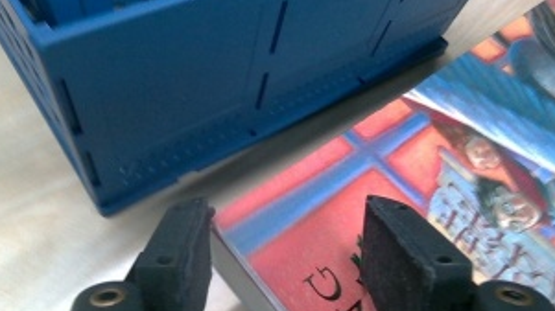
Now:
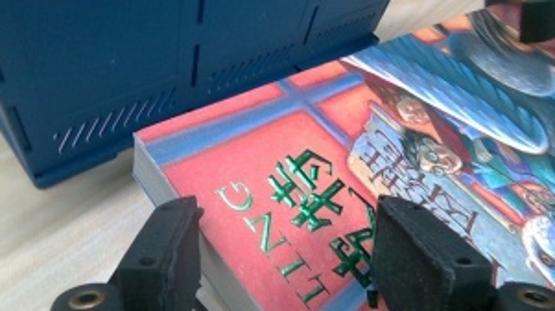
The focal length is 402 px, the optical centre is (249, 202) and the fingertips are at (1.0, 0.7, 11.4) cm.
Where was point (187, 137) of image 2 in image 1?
[264, 217]
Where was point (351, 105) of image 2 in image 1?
[421, 155]
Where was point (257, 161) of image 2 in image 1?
[338, 238]
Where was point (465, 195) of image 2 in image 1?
[546, 254]
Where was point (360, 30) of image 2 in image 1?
[430, 35]
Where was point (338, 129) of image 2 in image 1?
[411, 188]
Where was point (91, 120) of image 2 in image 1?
[156, 152]
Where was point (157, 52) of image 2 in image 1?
[227, 85]
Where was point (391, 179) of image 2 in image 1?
[471, 243]
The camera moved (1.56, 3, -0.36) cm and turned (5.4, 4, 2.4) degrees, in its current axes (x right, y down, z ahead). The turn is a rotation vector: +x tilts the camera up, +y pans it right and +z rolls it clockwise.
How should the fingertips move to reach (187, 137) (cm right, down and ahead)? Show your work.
In image 1: (264, 217)
Lens distortion: small
Without the rotation = (264, 217) rotated by (-5.4, -4, -2.4) degrees = (237, 255)
Disparity in y = 255 - 137 = 118 px
Pixels from centre = 255 - 202 = 53 px
Depth = (focal length × move down - pixels from centre × move ahead) / disparity = (402 × 3 - 53 × (-0.36)) / 118 = (1206 - (-19.08)) / 118 = 1225.08 / 118 = 10.4 cm
Right of the camera = (x - centre x) × depth / focal length = (187 - 249) × 10.4 / 402 = -1.6 cm
Down from the camera = (y - centre y) × depth / focal length = (137 - 202) × 10.4 / 402 = -1.7 cm
From the fingertips = (right, down, depth) - fingertips = (-1.6, -1.7, 10.4) - (1.0, 0.7, 11.4) = (-2.6, -2.4, -1.0) cm
Would closing now pinch that exact spot? no
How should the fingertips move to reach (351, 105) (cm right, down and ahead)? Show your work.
In image 1: (421, 155)
Lens distortion: small
Without the rotation = (421, 155) rotated by (-5.4, -4, -2.4) degrees = (386, 188)
Disparity in y = 188 - 105 = 83 px
Pixels from centre = 188 - 202 = -14 px
Depth = (focal length × move down - pixels from centre × move ahead) / disparity = (402 × 3 - (-14) × (-0.36)) / 83 = (1206 - 5.04) / 83 = 1200.96 / 83 = 14.5 cm
Right of the camera = (x - centre x) × depth / focal length = (351 - 249) × 14.5 / 402 = 3.7 cm
Down from the camera = (y - centre y) × depth / focal length = (105 - 202) × 14.5 / 402 = -3.5 cm
From the fingertips = (right, down, depth) - fingertips = (3.7, -3.5, 14.5) - (1.0, 0.7, 11.4) = (2.7, -4.2, 3.1) cm
Would closing now pinch that exact spot? no
